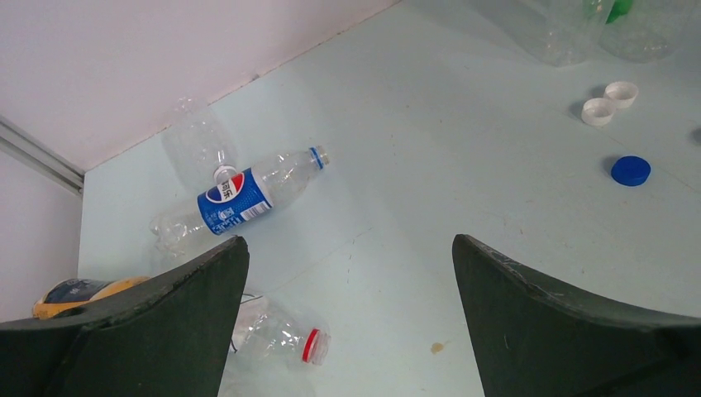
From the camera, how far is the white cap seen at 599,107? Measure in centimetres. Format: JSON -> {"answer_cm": 40.1}
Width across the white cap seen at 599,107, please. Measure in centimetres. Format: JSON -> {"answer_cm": 3.5}
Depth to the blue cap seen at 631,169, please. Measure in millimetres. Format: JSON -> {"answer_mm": 350}
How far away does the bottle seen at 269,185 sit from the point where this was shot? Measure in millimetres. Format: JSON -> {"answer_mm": 431}
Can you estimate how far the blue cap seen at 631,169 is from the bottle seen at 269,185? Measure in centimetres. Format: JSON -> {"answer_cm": 38.8}
